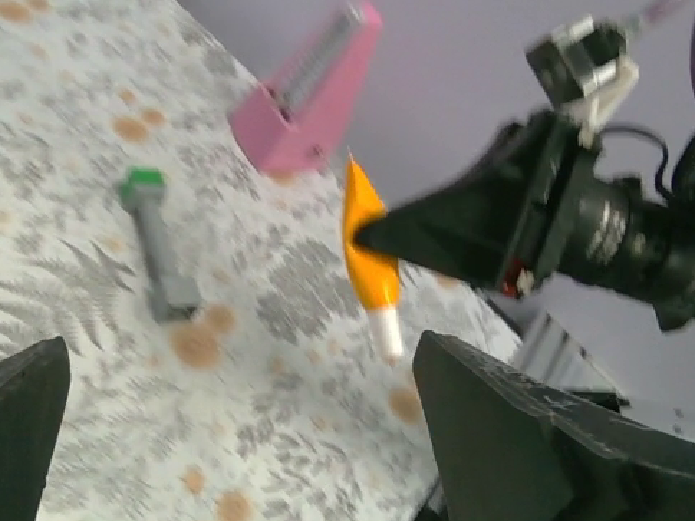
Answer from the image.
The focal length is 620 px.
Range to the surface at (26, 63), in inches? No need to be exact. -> ~24 in
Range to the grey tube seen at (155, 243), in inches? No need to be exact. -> ~21 in
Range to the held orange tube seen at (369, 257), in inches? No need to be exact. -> ~14 in
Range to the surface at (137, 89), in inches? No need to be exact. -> ~27 in
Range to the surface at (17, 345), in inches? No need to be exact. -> ~17 in
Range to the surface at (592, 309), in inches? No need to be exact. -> ~33 in
